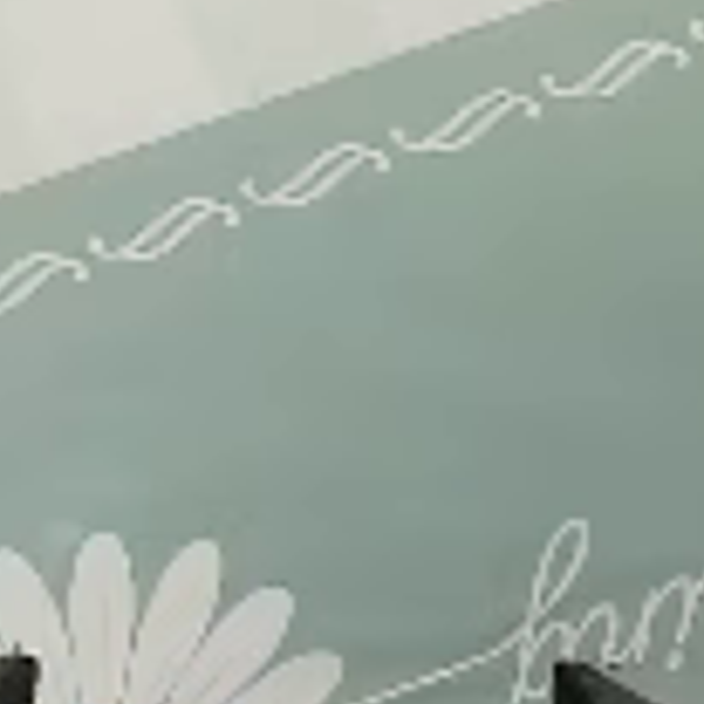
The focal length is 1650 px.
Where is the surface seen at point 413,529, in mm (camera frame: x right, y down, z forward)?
(14, 39, 363)

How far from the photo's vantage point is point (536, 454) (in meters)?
0.367

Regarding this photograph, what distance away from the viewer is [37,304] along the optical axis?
1.146 ft

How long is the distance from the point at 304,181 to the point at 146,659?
0.110 metres

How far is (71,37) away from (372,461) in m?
0.111

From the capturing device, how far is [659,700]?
1.218ft

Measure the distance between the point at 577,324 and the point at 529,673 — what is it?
0.079 meters

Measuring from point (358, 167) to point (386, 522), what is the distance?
0.256 ft

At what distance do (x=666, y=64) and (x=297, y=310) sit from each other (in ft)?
0.320

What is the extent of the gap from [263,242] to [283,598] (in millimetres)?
78

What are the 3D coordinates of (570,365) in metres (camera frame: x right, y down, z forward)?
(0.049, 0.003, 0.367)

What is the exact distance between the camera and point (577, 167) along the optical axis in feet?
1.198

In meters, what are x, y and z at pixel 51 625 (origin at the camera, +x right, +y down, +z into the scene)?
(-0.065, 0.059, 0.352)

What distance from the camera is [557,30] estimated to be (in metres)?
0.363

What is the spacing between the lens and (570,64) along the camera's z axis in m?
0.364

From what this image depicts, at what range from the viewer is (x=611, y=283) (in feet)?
1.205

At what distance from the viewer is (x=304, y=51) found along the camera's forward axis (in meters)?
0.355

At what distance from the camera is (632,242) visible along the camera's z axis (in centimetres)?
36.8
